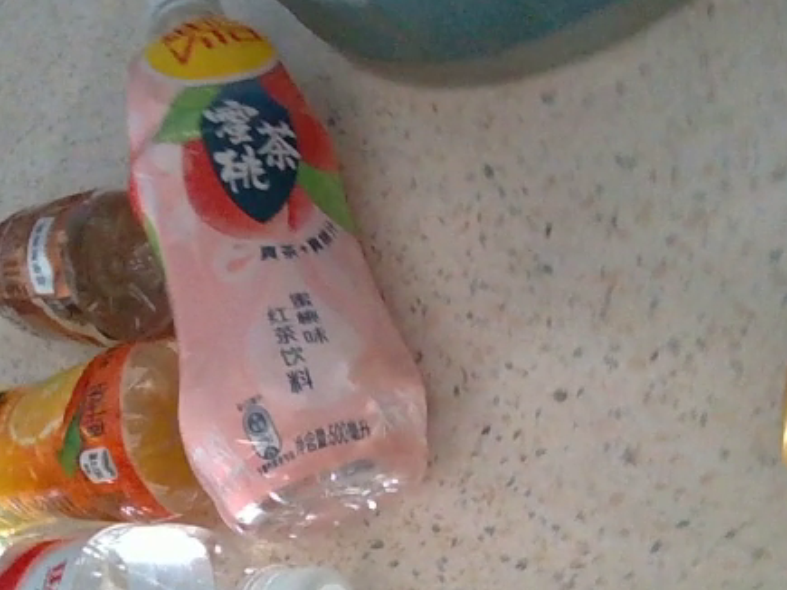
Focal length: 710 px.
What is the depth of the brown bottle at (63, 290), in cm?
25.9
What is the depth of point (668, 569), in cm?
16.7
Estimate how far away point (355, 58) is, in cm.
25.9
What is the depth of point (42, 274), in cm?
24.9
